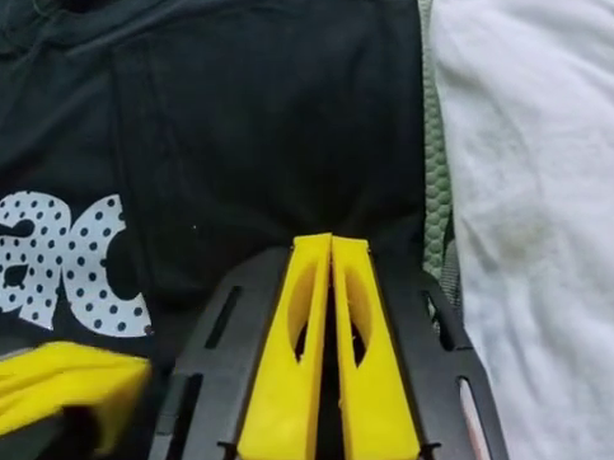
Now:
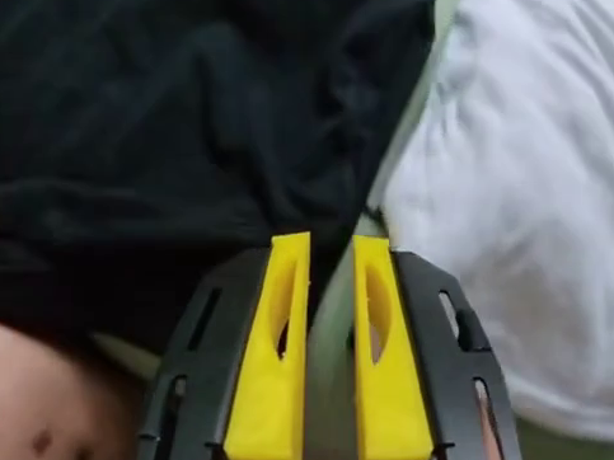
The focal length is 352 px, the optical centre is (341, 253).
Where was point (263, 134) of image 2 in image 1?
hidden
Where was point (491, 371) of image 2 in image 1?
on the gripper
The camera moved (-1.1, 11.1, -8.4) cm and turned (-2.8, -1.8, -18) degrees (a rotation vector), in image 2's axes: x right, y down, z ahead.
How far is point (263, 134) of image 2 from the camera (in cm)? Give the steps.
In image 1: hidden, so can't triangulate
Estimated depth ≈ 21.6 cm
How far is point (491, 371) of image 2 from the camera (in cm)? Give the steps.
In image 1: it moves with the camera, so can't triangulate
Estimated depth ≈ 7.5 cm
